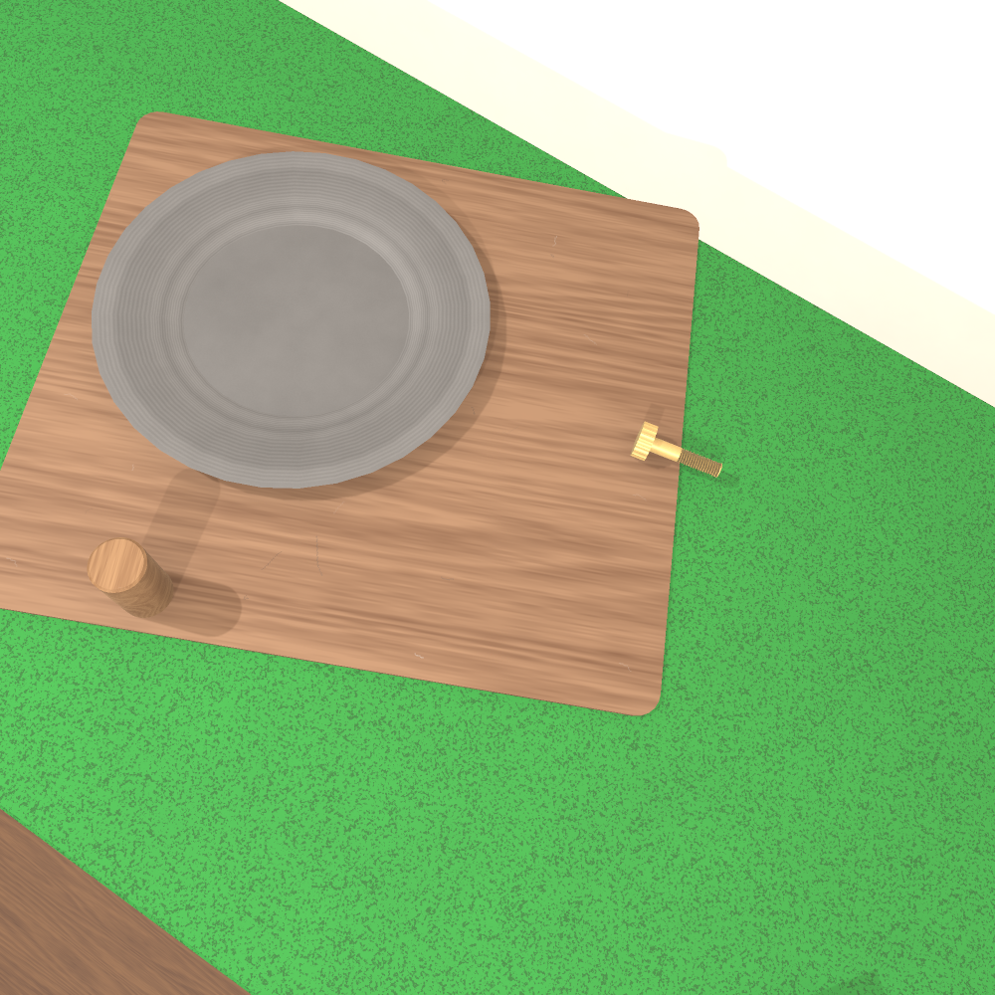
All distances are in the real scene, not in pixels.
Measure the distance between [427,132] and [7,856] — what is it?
3.407 feet

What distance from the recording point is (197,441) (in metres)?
0.543

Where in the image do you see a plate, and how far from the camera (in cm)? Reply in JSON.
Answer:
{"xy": [291, 319], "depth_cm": 59.0}

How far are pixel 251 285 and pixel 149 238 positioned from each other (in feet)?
0.239

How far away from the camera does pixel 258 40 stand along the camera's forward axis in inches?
26.87

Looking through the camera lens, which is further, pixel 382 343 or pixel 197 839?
pixel 382 343

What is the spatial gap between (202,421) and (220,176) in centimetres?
18.5

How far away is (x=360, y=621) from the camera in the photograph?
526 millimetres

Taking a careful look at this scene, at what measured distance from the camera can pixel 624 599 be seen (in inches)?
21.47

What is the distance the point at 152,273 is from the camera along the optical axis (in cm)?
58.5

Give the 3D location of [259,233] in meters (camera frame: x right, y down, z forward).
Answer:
(-0.164, -0.182, 0.612)

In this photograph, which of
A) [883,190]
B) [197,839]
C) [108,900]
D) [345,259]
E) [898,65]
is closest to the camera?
[197,839]

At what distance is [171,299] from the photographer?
1.916 feet

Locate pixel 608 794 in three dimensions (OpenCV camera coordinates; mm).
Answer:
(63, 169, 506)

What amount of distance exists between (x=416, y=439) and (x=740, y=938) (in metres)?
0.340

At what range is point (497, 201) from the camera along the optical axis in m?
0.645

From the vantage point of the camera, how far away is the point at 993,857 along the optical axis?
513mm

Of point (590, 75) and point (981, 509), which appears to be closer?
point (981, 509)
